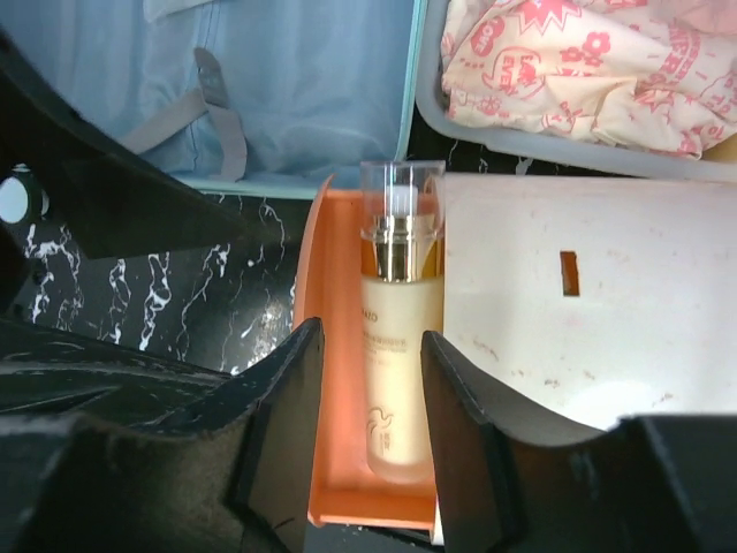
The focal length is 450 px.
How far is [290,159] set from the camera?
42.9cm

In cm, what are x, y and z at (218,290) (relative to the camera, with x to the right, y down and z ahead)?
(-16.5, 1.0, 47.9)

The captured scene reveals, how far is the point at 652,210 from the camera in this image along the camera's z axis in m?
0.219

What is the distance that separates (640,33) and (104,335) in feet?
1.856

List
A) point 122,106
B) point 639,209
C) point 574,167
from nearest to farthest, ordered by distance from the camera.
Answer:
point 639,209, point 574,167, point 122,106

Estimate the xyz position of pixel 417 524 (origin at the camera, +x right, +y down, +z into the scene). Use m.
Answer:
(0.025, 0.137, 0.252)

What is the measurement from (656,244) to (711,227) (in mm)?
29

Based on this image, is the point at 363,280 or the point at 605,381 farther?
the point at 363,280

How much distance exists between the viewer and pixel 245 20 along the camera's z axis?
435mm

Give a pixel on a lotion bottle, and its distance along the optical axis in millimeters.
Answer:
[397, 380], 226 millimeters

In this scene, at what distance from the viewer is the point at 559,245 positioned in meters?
0.209

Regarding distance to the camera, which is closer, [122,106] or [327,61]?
[327,61]

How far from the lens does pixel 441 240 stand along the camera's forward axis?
8.55 inches

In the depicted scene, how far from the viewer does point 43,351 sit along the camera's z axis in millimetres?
119

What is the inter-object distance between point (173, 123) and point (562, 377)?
411 millimetres

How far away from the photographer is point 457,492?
8.4cm

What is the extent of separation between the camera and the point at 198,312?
1.585 feet

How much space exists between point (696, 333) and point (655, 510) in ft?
0.651

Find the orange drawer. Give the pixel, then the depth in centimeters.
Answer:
(333, 461), 27.4 centimeters
